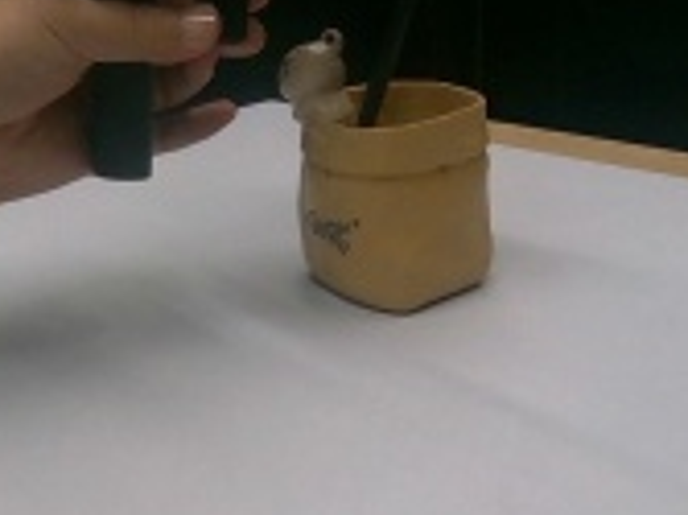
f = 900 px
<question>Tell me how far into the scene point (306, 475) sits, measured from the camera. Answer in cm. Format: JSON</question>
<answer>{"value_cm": 26.6}</answer>
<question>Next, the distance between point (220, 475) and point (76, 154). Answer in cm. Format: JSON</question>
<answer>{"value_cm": 15.3}</answer>
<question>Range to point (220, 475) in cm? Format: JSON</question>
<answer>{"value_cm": 26.9}</answer>
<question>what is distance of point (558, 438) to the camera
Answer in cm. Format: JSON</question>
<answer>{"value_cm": 27.3}</answer>
